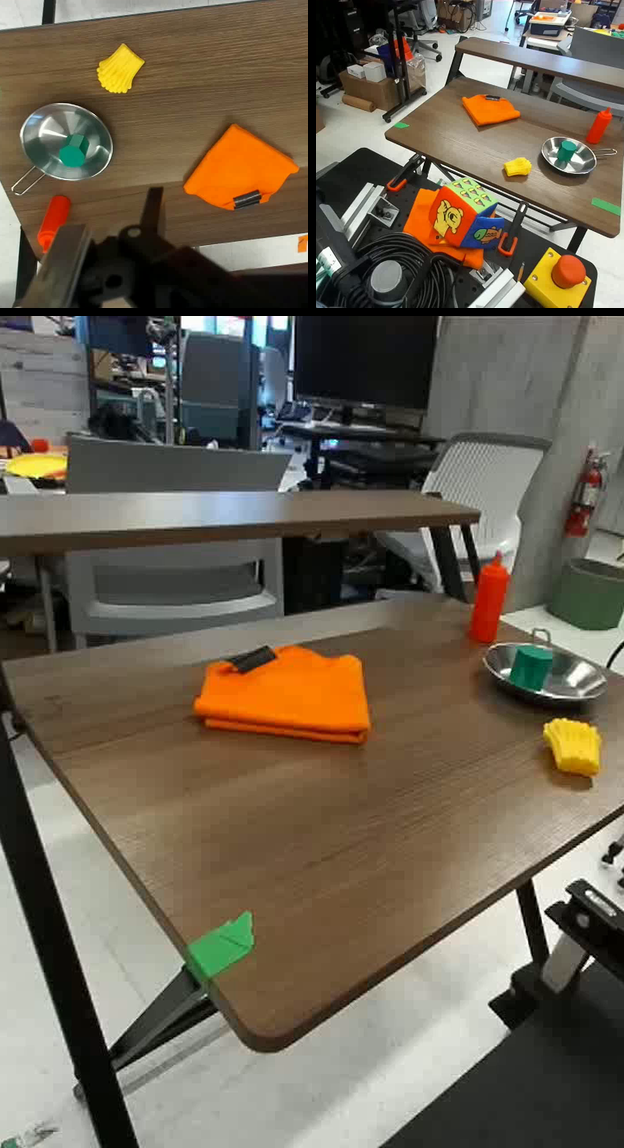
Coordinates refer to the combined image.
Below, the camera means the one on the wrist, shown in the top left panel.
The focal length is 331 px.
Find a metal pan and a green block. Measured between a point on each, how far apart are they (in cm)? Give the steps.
Metal pan: at (43, 129), depth ≈ 51.9 cm
Green block: at (73, 153), depth ≈ 50.5 cm
Offset across the image ≈ 6.4 cm
Depth offset = 51.9 - 50.5 = 1.4 cm
Distance = sqrt(offset across the image^2 + depth offset^2) = sqrt(6.4^2 + 1.4^2) = 6.6 cm
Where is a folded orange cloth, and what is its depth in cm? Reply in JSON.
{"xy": [239, 164], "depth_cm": 58.1}
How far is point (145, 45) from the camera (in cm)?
47.5
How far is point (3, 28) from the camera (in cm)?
110.5
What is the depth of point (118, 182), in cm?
59.0
